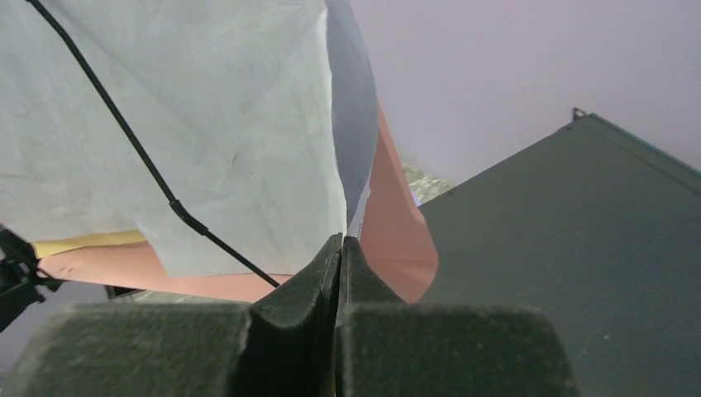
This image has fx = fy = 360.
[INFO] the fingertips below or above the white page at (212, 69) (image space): below
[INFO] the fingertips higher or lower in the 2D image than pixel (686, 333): higher
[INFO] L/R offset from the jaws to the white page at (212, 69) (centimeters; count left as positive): +5.6
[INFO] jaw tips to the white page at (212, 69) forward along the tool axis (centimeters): 5.6
